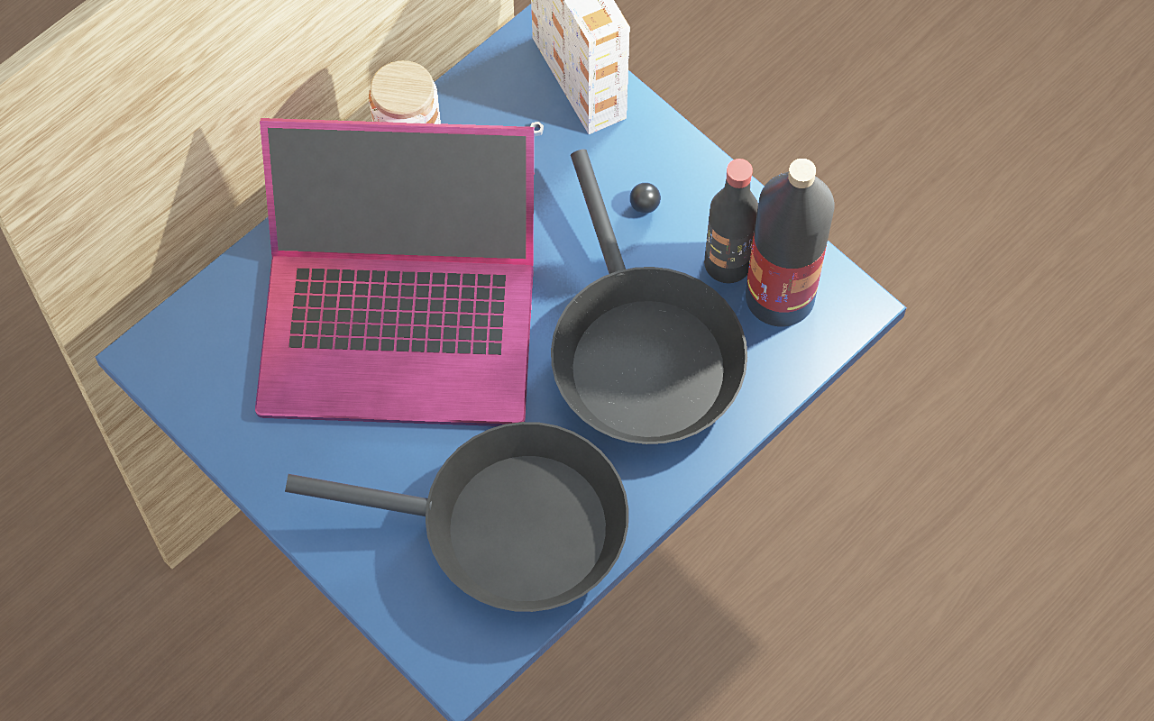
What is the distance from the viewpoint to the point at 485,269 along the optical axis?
9.143 ft

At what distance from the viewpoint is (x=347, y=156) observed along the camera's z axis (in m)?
2.694

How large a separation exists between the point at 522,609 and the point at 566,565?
9.5 centimetres

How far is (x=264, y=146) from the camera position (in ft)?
8.825

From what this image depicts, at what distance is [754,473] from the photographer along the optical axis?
3.634 m

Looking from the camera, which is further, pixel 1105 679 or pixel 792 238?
pixel 1105 679

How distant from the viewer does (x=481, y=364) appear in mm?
2730

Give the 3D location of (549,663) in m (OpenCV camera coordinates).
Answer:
(-0.043, 0.479, 3.496)

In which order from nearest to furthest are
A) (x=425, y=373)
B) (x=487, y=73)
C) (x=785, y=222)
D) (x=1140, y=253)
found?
1. (x=785, y=222)
2. (x=425, y=373)
3. (x=487, y=73)
4. (x=1140, y=253)

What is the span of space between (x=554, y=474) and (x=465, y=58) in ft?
2.003

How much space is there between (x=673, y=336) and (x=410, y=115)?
0.425 metres

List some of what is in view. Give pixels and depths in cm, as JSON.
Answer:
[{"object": "box", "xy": [586, 56], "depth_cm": 272.9}, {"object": "bottle", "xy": [731, 225], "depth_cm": 266.1}]

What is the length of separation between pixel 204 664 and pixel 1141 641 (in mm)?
1484

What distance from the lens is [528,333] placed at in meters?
2.749

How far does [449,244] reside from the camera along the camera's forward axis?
2.773 meters

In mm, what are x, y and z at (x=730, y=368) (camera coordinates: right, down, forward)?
(189, 9, 2720)

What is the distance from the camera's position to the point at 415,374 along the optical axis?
2.724 metres

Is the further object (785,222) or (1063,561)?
(1063,561)
